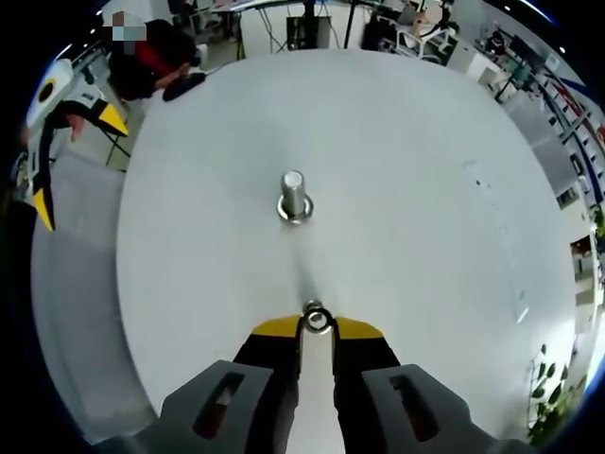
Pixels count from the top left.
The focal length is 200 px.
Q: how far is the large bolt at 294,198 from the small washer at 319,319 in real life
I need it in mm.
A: That's roughly 97 millimeters.
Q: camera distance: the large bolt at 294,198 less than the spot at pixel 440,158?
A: yes
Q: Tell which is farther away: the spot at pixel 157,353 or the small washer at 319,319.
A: The spot at pixel 157,353, by depth.
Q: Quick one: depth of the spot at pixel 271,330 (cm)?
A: It's roughly 8.5 centimeters from the lens.
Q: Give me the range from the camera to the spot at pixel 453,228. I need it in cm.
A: 21.6 centimeters or so.
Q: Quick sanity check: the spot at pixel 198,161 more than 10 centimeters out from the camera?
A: yes
